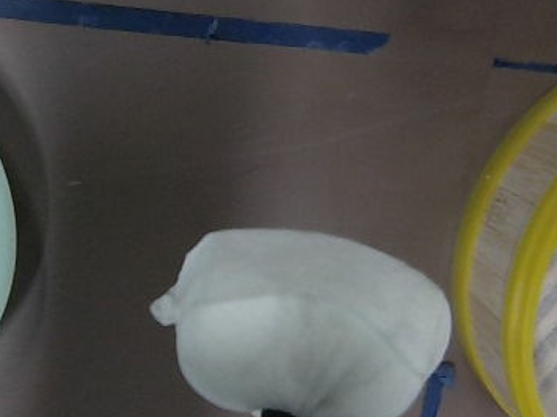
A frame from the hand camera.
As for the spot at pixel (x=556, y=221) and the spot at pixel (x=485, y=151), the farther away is the spot at pixel (x=485, y=151).
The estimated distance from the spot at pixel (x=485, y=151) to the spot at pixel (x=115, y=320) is 194 mm.
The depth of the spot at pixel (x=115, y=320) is 342 mm.
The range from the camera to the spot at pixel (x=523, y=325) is 304 mm.
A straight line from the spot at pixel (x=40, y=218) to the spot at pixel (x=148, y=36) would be 95 mm long.
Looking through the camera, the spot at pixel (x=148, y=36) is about 309 mm away.
